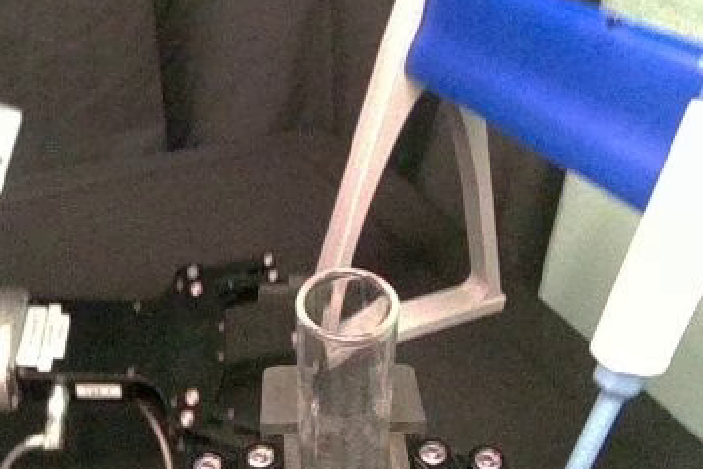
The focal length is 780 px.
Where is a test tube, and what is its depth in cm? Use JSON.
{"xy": [345, 304], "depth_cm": 14.1}
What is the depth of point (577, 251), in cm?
96.7
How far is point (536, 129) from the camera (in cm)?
36.5
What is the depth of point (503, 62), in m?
0.39
